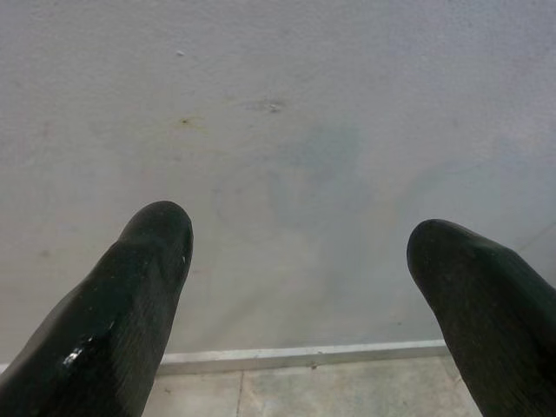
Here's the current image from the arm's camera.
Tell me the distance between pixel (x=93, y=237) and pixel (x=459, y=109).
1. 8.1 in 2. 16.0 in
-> 2
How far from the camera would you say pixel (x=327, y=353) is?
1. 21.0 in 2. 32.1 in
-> 2
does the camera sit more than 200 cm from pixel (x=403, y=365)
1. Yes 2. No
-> 2
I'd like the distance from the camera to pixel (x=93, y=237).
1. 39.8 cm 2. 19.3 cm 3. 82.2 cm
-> 1
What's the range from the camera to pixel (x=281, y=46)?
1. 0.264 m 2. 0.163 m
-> 1
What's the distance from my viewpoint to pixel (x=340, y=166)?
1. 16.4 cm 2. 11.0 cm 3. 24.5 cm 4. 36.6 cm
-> 4
